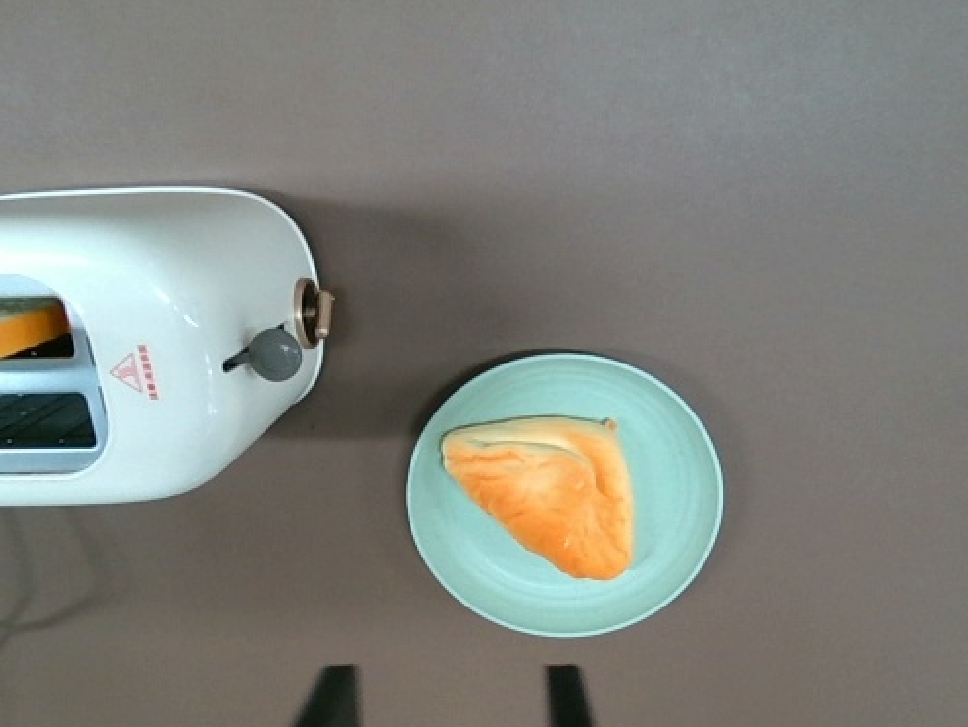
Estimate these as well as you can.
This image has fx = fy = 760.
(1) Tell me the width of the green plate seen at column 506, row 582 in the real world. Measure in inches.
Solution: 7.9
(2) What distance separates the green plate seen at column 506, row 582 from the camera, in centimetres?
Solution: 51.6
